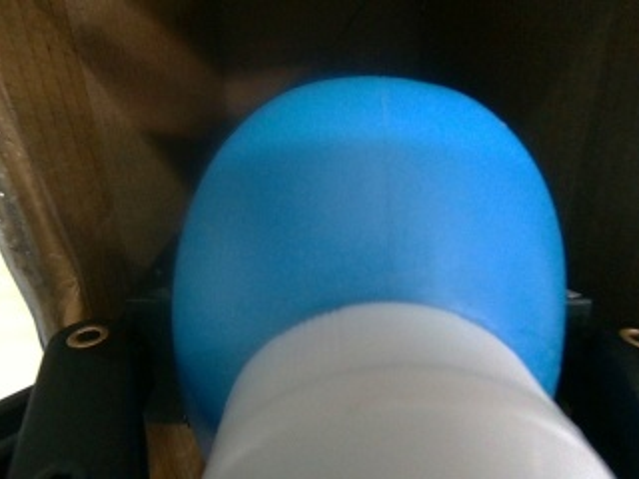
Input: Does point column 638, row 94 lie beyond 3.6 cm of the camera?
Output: Yes
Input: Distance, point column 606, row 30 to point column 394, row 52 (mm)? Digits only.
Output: 134
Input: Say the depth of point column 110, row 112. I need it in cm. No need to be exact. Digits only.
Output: 8
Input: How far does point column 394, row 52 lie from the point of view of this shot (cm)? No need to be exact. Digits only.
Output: 20
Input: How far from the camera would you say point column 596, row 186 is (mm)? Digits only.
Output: 82
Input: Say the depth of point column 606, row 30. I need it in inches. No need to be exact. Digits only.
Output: 3
